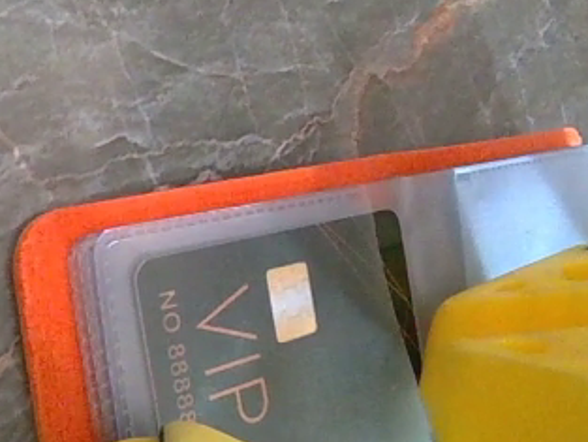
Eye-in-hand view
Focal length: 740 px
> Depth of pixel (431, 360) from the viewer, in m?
about 0.12m
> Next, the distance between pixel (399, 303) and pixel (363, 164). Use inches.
about 1in
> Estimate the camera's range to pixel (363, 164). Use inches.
about 5in
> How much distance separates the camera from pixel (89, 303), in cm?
about 9cm
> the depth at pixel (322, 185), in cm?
about 13cm
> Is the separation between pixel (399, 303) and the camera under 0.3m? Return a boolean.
true
